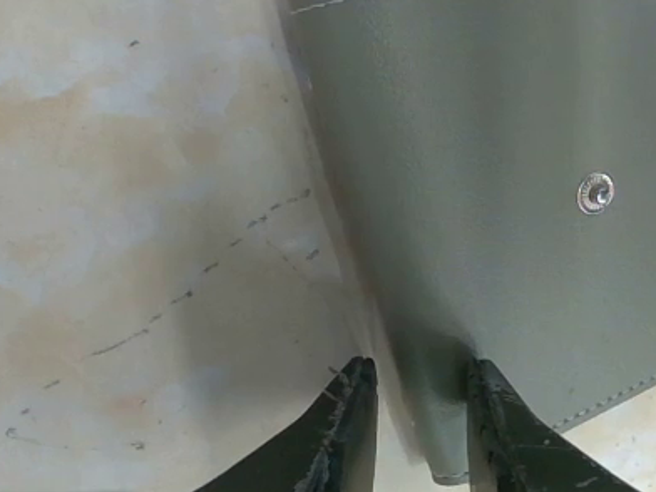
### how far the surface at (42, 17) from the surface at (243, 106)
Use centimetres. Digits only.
3.4

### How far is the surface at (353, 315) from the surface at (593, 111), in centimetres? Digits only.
6.3

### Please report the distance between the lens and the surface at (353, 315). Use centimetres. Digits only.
15.0

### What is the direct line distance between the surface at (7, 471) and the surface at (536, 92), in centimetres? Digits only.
11.6

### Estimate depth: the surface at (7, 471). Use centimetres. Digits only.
13.0

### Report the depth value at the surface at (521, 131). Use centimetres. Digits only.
13.5

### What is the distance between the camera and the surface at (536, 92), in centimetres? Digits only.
13.3

